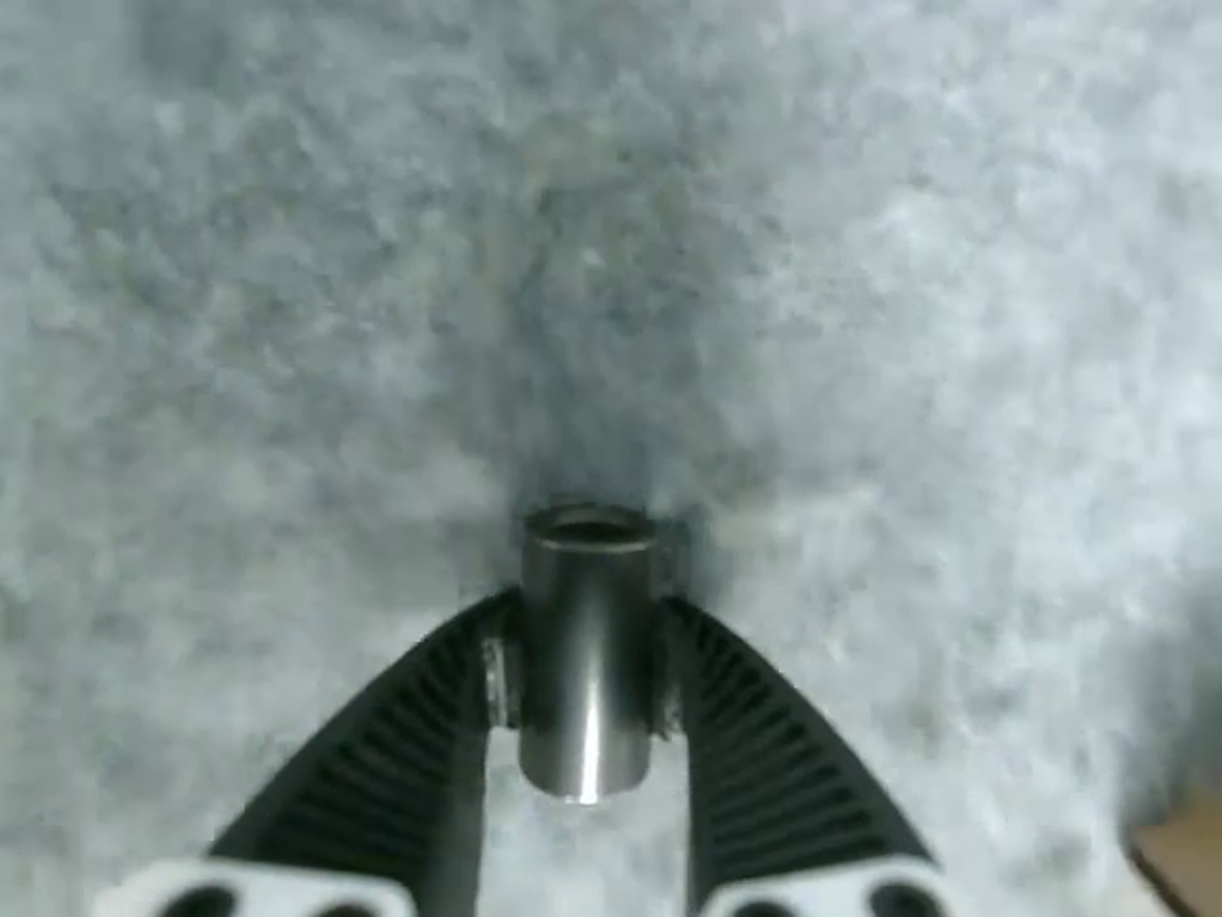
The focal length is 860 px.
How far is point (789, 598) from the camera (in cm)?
12.2
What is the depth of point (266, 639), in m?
0.12
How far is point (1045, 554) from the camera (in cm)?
12.1
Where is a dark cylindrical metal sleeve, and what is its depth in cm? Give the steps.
Position in the image: (592, 631)
Edge pixels: (588, 801), (592, 507)
Apparent size = √((592 - 588)² + (801 - 507)²) = 294 px
Real size ≈ 3.8 cm
Depth = focal length · real size / apparent size = 860 · 3.8 / 294 = 11.1 cm
